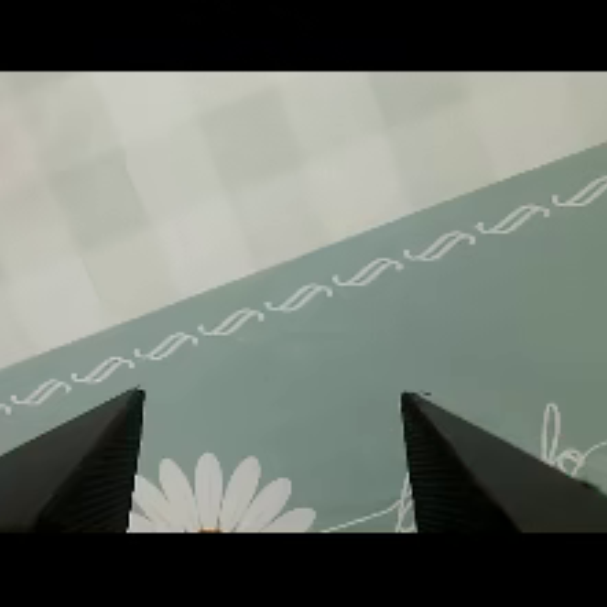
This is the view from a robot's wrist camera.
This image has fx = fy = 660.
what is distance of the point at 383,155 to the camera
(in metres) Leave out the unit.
0.307
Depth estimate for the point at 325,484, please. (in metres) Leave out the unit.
0.327
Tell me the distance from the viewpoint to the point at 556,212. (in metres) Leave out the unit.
0.306
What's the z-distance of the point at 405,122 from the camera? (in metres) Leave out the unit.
0.304
